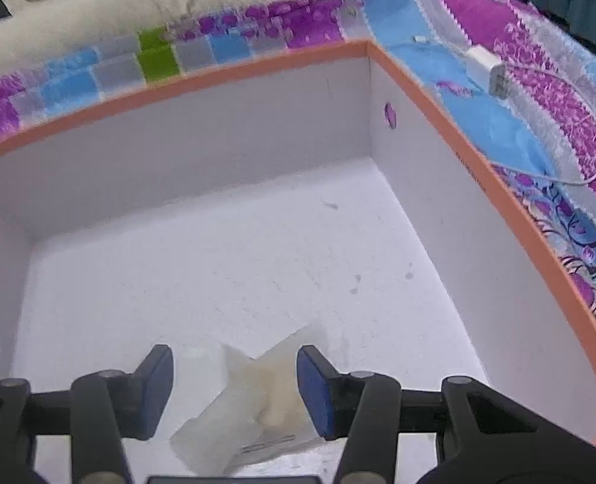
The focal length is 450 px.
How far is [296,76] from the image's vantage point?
321 mm

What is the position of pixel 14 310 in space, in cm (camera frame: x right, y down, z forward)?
(-22.9, 5.6, 30.7)

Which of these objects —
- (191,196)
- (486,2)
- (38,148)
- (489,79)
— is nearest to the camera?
(38,148)

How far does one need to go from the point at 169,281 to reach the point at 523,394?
0.255 meters

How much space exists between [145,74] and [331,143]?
11.37 inches

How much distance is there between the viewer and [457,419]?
82 millimetres

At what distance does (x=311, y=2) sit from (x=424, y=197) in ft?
1.329

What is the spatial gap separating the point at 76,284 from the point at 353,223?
230 millimetres

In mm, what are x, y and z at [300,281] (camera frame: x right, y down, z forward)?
(2, 28, 317)

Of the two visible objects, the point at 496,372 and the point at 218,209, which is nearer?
the point at 496,372

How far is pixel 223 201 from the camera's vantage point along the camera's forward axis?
0.375 m

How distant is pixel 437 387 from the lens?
25.4 centimetres

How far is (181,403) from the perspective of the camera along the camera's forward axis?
0.844 feet

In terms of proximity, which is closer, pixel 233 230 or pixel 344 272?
pixel 344 272

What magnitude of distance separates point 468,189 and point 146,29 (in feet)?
1.633

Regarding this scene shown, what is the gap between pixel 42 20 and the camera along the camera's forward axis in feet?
1.713

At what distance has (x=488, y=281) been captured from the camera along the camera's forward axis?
23.1 centimetres

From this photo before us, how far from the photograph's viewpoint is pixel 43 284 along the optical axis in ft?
1.095

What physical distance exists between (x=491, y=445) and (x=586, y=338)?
4.39 inches

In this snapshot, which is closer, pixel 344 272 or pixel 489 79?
pixel 344 272

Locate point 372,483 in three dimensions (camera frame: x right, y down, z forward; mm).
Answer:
(13, 38, 63)

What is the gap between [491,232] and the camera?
217 mm

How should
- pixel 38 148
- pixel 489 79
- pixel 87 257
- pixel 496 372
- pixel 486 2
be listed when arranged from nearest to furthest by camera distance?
1. pixel 496 372
2. pixel 38 148
3. pixel 87 257
4. pixel 489 79
5. pixel 486 2
